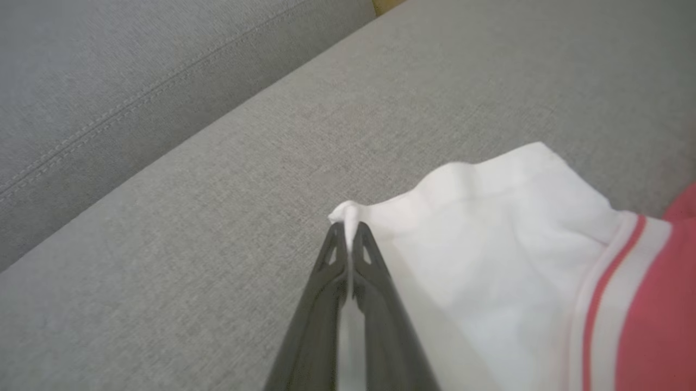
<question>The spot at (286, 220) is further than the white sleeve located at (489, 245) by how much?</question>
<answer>~2.3 cm</answer>
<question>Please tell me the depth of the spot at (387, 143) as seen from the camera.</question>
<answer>~14.0 cm</answer>
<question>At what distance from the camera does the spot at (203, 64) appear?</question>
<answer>~24.9 cm</answer>
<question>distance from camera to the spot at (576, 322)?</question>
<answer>~8.6 cm</answer>
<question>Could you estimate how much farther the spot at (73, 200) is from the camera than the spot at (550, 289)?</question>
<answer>~12.6 cm</answer>
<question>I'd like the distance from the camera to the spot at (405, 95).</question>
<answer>~15.7 cm</answer>
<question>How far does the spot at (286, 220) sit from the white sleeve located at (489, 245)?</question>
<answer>~8.6 cm</answer>
